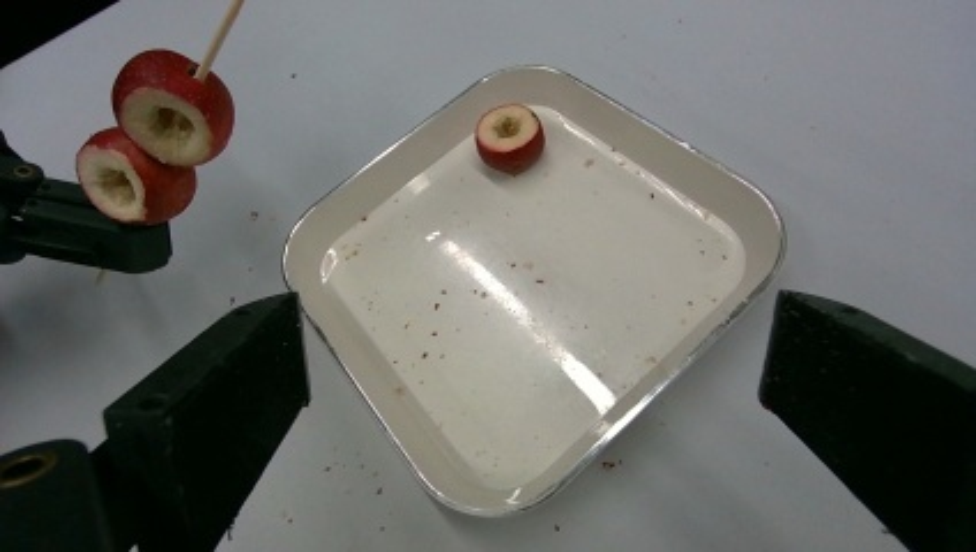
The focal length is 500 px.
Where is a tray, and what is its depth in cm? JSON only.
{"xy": [516, 297], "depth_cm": 19.1}
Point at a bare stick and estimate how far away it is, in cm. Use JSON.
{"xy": [208, 60], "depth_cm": 14.0}
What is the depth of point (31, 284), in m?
0.257
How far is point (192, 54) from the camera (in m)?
0.332
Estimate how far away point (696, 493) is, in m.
0.151
